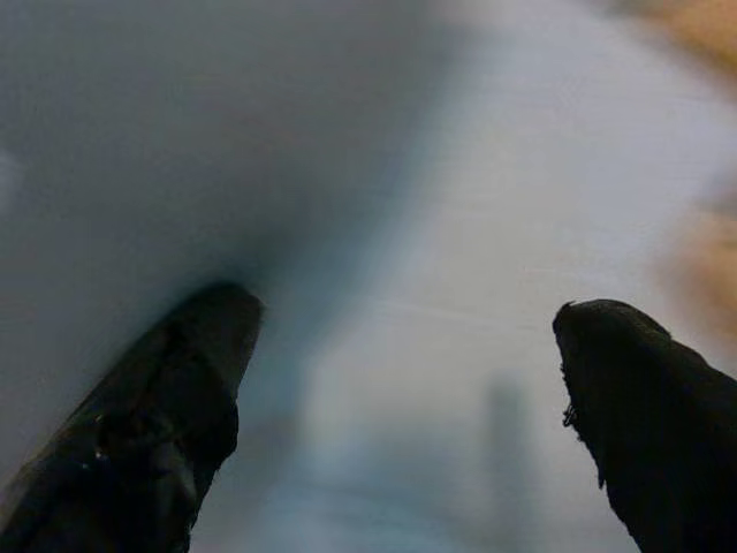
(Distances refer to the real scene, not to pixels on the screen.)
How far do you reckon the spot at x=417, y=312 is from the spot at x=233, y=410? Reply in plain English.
Estimated: 10.6cm.
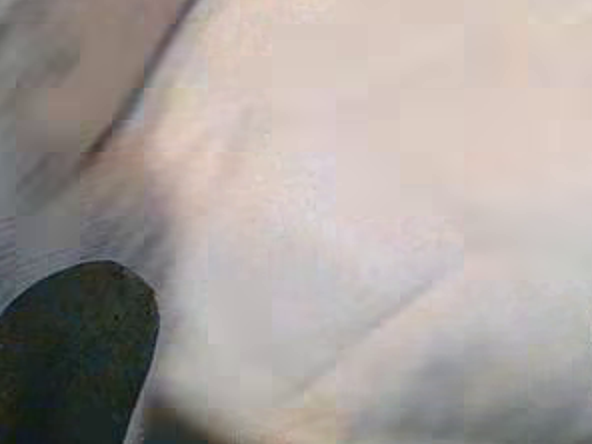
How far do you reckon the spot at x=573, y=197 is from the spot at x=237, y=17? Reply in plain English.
Estimated: 18.6cm.
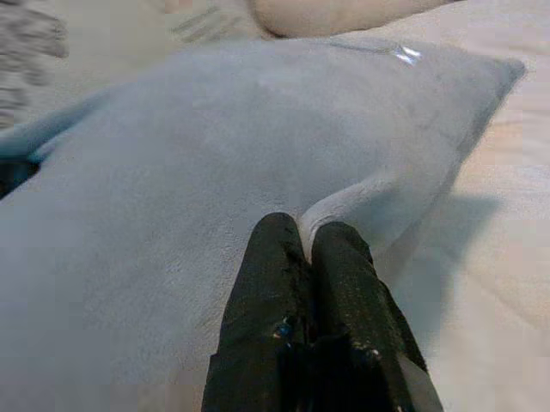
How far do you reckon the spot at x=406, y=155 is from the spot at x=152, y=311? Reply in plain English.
Estimated: 10.8cm.
